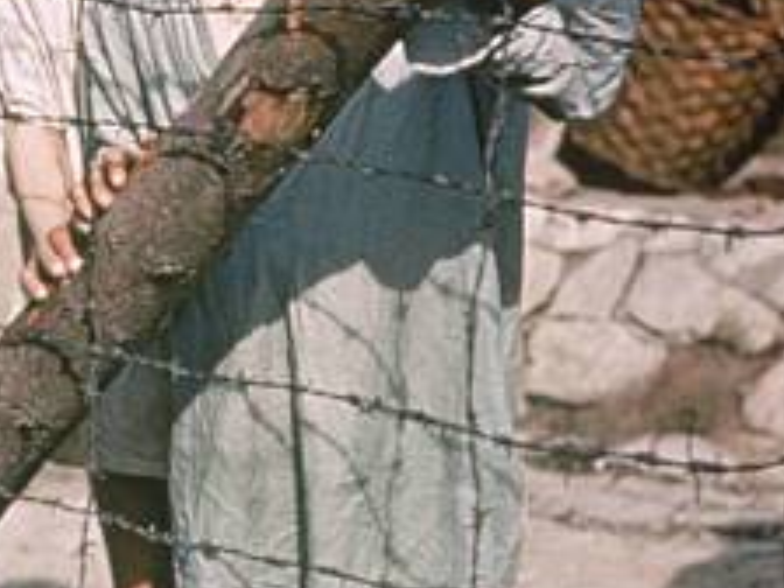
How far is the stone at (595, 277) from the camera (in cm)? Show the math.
Edges: (626, 237), (577, 317)
Physical size ≈ 29.4 cm
Size in pixels = sqrt((626 - 577)^2 + (317 - 237)^2) = 94 px
Focal length ≈ 2420 px
Depth = focal length * physical size / size in pixels = 2420 * 29.4 / 94 = 756.9 cm
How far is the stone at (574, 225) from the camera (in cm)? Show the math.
Edges: (524, 220), (623, 225)
Physical size ≈ 31.4 cm
Size in pixels = sqrt((623 - 524)^2 + (225 - 220)^2) = 99 px
Depth = focal length * physical size / size in pixels = 2420 * 31.4 / 99 = 767.6 cm
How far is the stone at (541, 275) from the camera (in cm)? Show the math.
Edges: (537, 245), (531, 312)
Physical size ≈ 21.4 cm
Size in pixels = sqrt((537 - 531)^2 + (312 - 245)^2) = 67 px
Depth = focal length * physical size / size in pixels = 2420 * 21.4 / 67 = 773.0 cm
